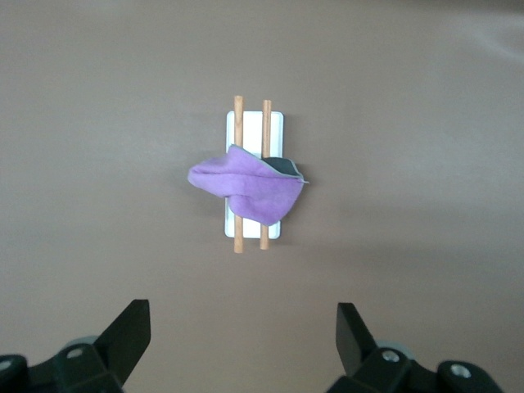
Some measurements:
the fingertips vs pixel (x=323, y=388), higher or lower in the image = higher
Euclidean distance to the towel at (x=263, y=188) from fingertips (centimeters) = 33.9
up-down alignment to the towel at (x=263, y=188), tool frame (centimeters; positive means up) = 5.1
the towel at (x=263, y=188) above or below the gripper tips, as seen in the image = above
